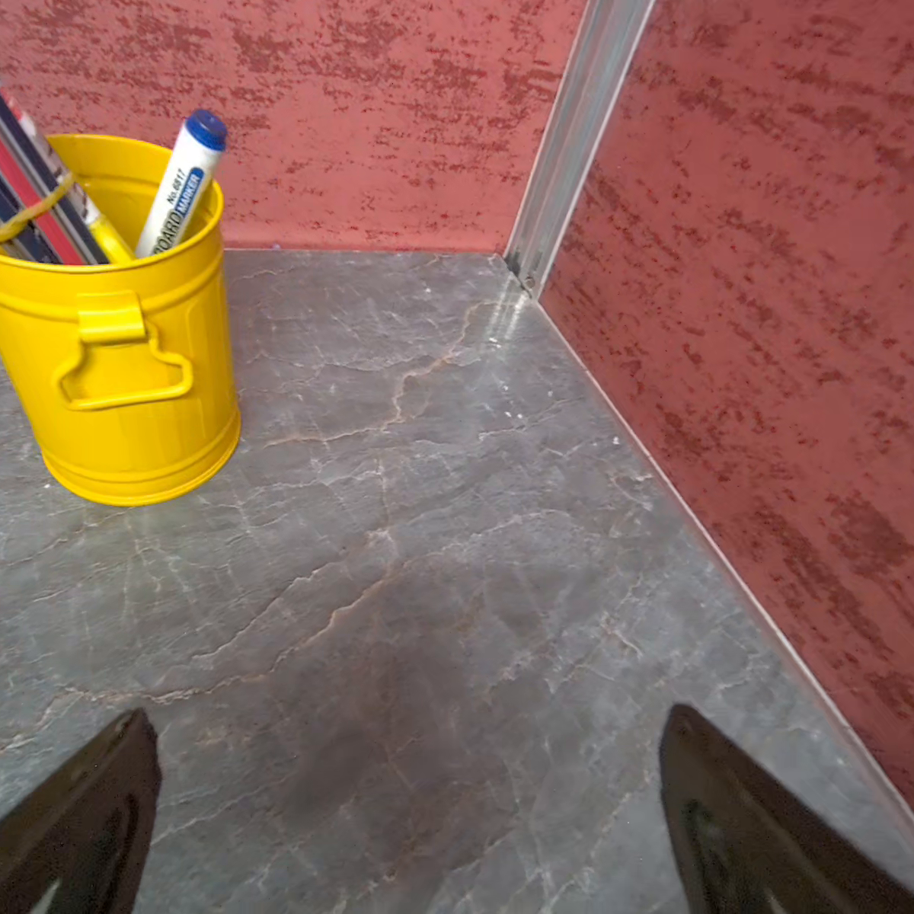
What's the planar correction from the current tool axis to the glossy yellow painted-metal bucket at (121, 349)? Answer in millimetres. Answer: 100 left, 37 up
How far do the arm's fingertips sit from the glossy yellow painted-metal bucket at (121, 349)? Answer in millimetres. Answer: 154
